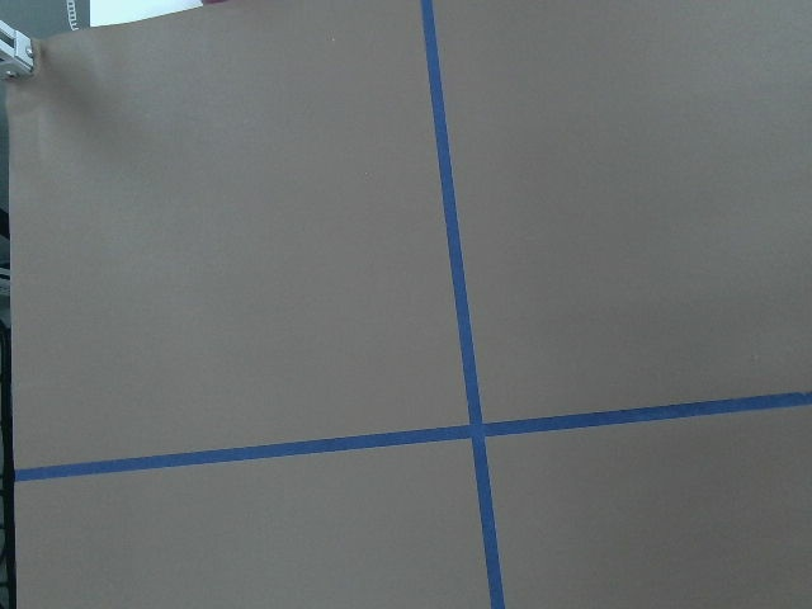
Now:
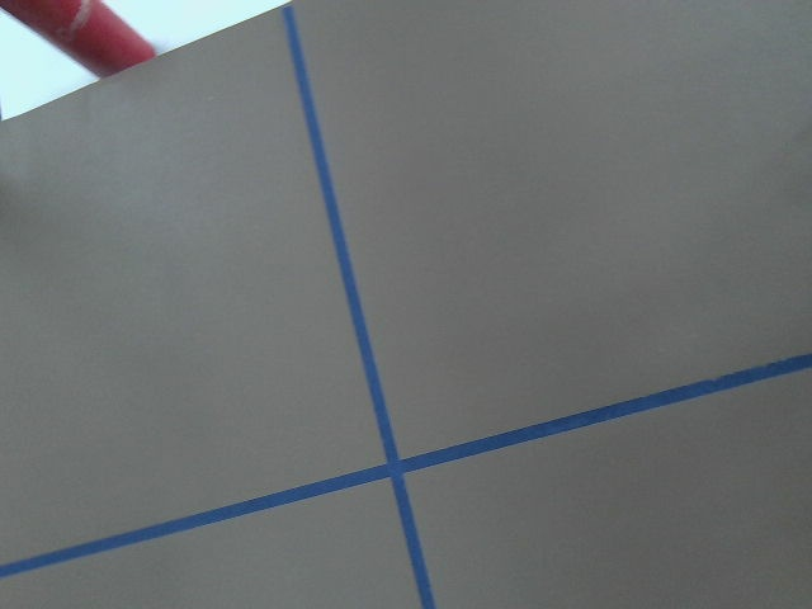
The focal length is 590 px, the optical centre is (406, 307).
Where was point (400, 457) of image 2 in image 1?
[483, 420]
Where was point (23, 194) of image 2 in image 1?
[124, 103]
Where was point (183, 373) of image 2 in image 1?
[271, 307]
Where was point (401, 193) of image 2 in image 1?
[521, 164]
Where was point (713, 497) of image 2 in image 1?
[787, 502]
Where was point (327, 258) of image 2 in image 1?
[436, 216]
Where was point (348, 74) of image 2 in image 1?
[482, 37]
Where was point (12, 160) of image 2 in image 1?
[116, 66]
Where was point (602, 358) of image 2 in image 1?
[698, 354]
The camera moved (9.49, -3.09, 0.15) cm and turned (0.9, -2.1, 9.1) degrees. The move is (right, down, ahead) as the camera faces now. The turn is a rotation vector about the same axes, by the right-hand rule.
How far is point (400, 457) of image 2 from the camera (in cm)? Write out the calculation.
Same point in image 1: (483, 420)
Lens distortion: small
Corrected for the turn = (483, 420) rotated by (-0.9, 2.1, -9.1) degrees = (523, 415)
Disparity in x = 523 - 400 = 123 px
Pixels from centre = 523 - 406 = 117 px
Depth = (focal length * move right - pixels from centre * move ahead) / disparity = (590 * 9.49 - 117 * 0.15) / 123 = (5599.1 - 17.55) / 123 = 5581.55 / 123 = 45.4 cm
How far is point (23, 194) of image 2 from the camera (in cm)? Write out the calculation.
Same point in image 1: (124, 103)
Lens distortion: small
Corrected for the turn = (124, 103) rotated by (-0.9, 2.1, -9.1) degrees = (124, 161)
Disparity in x = 124 - 23 = 101 px
Pixels from centre = 124 - 406 = -282 px
Depth = (focal length * move right - pixels from centre * move ahead) / disparity = (590 * 9.49 - (-282) * 0.15) / 101 = (5599.1 - (-42.3)) / 101 = 5641.4 / 101 = 55.9 cm
